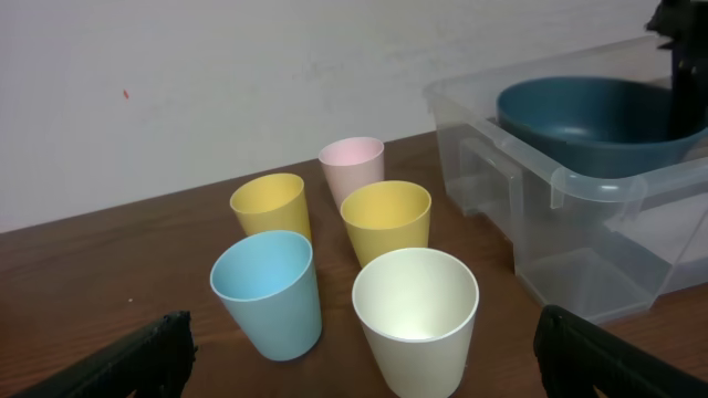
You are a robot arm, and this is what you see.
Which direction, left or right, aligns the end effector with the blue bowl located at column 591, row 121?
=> right
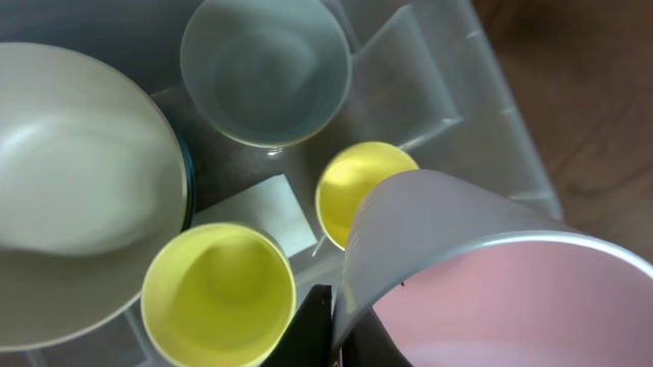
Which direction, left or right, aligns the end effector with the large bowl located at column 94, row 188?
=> left
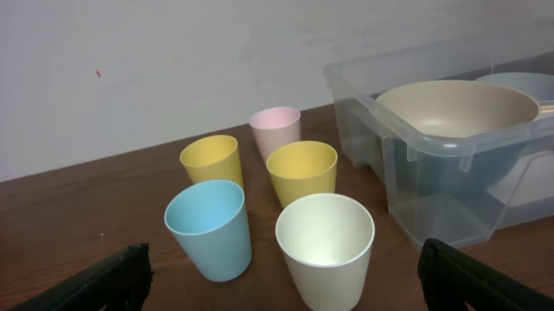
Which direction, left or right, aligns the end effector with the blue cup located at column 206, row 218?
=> left
